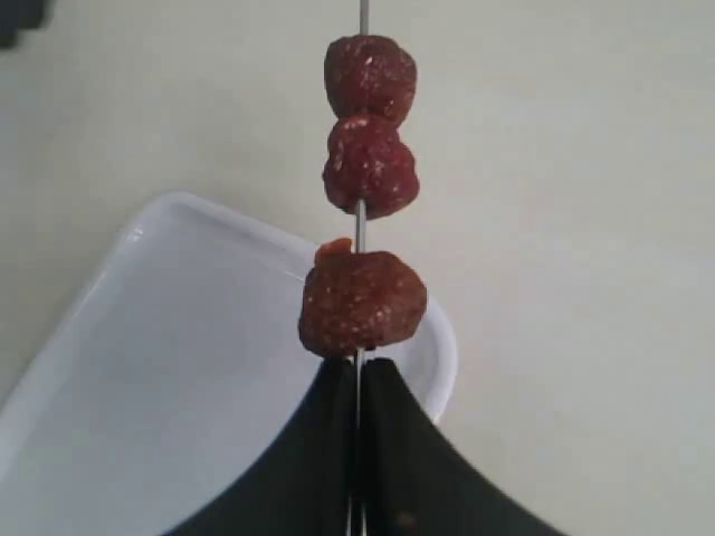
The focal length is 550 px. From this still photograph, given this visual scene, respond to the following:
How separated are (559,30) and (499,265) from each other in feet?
0.343

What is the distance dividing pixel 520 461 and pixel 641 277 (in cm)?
6.9

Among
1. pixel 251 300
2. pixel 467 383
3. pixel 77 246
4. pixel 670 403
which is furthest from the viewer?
pixel 77 246

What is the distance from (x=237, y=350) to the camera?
225mm

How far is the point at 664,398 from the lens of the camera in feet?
0.520

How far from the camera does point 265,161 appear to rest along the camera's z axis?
26.8 cm

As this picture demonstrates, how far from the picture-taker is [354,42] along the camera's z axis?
0.117 m

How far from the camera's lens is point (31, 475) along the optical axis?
9.69 inches

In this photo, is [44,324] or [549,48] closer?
[549,48]

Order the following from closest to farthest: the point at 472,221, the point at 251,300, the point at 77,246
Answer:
1. the point at 472,221
2. the point at 251,300
3. the point at 77,246

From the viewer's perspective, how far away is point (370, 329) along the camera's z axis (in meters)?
0.101

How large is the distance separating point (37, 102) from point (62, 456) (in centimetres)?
26.1

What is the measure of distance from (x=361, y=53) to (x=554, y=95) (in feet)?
0.412

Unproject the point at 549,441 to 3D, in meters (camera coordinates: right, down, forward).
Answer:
(0.058, 0.059, 0.166)

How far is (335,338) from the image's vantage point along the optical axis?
10.2 cm

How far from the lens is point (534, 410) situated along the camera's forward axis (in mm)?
171

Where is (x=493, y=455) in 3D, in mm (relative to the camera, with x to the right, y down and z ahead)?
(42, 64, 171)

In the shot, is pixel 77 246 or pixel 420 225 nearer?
pixel 420 225

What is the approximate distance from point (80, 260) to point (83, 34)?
20.0 cm

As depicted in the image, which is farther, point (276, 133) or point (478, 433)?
point (276, 133)

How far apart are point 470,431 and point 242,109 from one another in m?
0.199

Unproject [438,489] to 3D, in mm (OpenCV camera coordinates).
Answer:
(10, 31, 71)

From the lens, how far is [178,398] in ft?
0.749
